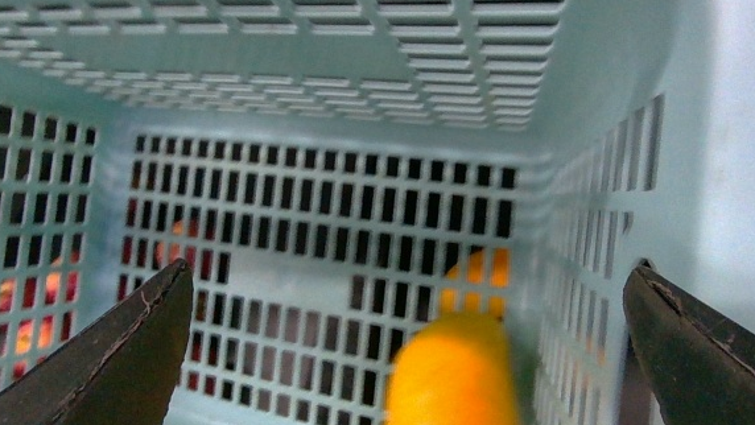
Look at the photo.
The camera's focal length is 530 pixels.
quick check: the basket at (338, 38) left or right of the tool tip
Left, I think.
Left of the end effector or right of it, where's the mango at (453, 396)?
The answer is right.
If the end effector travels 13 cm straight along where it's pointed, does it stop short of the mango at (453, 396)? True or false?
False
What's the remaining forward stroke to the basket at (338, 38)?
4.6 in ahead.
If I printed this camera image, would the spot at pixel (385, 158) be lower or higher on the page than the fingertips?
In the camera image, the spot at pixel (385, 158) appears higher than the fingertips.
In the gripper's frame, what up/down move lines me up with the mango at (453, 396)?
It's 5.5 in down in the gripper's frame.
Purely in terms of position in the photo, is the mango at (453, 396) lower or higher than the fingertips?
The mango at (453, 396) is lower in the photo.
